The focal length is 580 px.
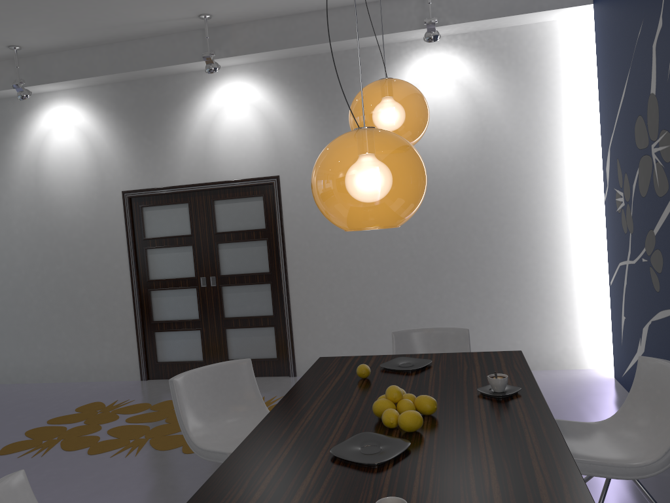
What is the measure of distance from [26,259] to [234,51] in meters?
3.34

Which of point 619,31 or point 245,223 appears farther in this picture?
point 245,223

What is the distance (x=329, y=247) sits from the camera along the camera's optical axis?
5801 mm

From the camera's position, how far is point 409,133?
246cm

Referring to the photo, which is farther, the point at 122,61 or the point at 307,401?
the point at 122,61

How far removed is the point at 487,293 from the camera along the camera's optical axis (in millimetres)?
5522

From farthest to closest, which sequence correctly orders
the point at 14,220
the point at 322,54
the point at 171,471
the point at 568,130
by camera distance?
the point at 14,220
the point at 322,54
the point at 568,130
the point at 171,471

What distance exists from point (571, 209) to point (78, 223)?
16.7 feet

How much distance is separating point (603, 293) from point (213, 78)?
432cm

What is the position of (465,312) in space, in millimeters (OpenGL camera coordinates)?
(1254, -581, -5573)

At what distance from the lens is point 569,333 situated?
540 centimetres

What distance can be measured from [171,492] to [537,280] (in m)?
3.66

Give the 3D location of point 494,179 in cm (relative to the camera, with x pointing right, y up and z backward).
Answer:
(150, 67, -544)

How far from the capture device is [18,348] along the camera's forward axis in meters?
6.60

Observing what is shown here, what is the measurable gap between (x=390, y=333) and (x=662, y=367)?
10.7 feet

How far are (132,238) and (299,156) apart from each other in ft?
6.65

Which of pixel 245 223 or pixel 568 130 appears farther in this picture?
pixel 245 223

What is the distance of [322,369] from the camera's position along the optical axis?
10.1ft

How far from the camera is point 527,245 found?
5.42 metres

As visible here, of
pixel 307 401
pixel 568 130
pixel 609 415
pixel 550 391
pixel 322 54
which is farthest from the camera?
pixel 322 54

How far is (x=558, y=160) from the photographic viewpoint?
5313 mm

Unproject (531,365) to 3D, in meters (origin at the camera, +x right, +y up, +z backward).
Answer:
(1.86, -1.08, -5.48)

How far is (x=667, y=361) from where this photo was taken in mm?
2647
